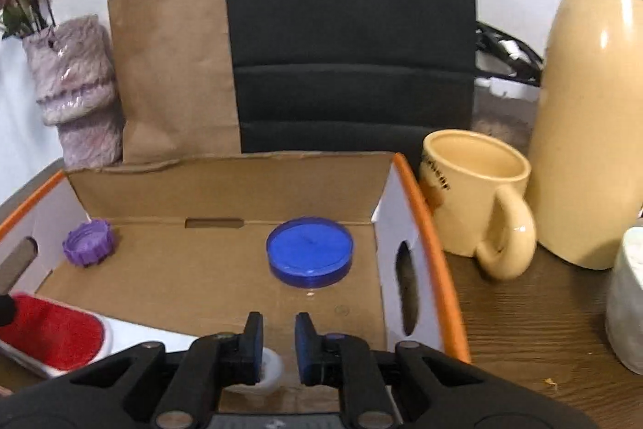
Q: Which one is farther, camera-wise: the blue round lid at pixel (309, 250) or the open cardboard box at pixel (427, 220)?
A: the blue round lid
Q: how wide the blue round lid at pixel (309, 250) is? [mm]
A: about 64 millimeters
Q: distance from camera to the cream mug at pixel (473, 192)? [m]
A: about 0.217 meters
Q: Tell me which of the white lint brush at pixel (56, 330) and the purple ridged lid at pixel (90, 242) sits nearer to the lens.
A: the white lint brush
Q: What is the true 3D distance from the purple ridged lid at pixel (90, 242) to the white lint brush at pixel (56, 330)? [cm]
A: about 11.3 centimeters
